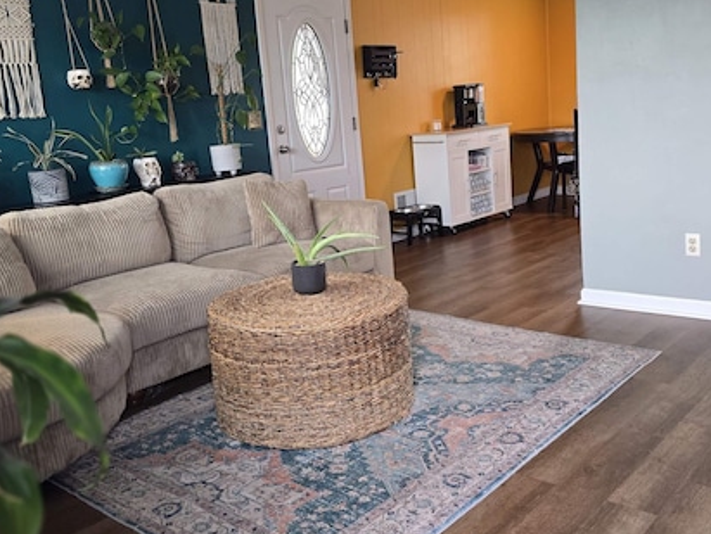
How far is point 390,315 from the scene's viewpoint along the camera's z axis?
2.56m

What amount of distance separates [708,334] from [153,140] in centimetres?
318

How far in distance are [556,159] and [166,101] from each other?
12.8 feet

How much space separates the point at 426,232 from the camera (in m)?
6.23

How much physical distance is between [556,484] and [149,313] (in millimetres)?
1690

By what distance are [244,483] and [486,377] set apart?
1.12m

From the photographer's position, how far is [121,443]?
2720 millimetres

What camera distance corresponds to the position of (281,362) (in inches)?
96.2

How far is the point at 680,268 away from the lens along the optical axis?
3560mm

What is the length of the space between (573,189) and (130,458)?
18.4 ft

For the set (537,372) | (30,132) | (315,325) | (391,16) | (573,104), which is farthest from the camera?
(573,104)

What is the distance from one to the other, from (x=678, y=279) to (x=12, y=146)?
341cm

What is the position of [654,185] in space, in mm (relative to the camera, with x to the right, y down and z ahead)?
(1495, -406, 3553)

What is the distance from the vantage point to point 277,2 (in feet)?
16.3

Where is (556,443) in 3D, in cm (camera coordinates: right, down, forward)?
(67, 59, 244)

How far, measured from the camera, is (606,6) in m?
3.52

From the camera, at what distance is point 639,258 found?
370 cm

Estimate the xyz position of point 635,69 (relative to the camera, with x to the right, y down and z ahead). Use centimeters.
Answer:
(138, -97, 349)

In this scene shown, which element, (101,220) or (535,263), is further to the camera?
(535,263)

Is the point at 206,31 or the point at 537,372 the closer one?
the point at 537,372

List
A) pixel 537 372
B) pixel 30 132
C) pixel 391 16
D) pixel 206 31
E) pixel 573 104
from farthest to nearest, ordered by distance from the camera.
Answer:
1. pixel 573 104
2. pixel 391 16
3. pixel 206 31
4. pixel 30 132
5. pixel 537 372

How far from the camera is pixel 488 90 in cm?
703

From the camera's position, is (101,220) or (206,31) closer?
(101,220)
